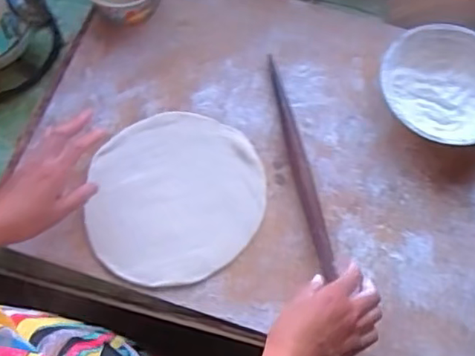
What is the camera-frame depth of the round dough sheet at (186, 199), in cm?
71.8
